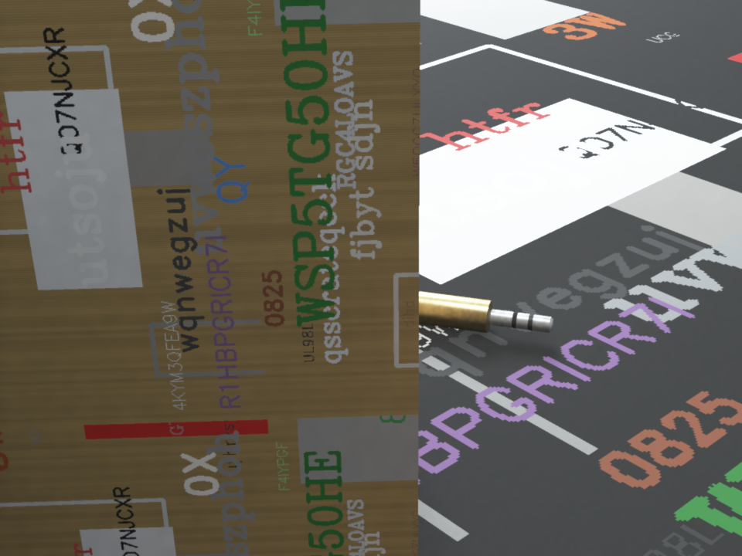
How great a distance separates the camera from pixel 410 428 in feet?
0.446

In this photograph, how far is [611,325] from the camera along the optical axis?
0.266 meters

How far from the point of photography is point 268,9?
0.112 metres

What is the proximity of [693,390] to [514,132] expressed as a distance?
14.3 centimetres

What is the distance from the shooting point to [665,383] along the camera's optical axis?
246mm

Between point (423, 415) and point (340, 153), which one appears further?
point (423, 415)

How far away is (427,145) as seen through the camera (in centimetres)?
35.9

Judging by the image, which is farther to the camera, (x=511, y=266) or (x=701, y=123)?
(x=701, y=123)

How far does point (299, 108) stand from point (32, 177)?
2.8 centimetres

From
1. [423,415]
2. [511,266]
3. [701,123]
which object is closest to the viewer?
[423,415]

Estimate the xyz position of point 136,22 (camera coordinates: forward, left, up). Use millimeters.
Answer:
(112, 22, 24)

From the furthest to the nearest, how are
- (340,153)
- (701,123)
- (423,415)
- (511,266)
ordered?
(701,123) → (511,266) → (423,415) → (340,153)

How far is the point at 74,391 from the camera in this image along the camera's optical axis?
0.132 metres

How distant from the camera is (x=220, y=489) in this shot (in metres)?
0.139

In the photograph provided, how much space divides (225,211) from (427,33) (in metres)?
0.347

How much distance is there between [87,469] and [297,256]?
37 millimetres

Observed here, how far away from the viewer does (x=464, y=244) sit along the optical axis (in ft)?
0.990

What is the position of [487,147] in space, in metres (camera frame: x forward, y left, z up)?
(0.356, -0.035, 0.039)

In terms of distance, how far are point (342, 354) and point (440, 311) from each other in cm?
13.3

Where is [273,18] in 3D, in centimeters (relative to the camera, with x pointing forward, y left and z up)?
(11.3, 0.9, 2.5)

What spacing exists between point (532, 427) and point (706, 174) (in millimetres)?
135

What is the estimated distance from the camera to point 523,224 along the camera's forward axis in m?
0.311
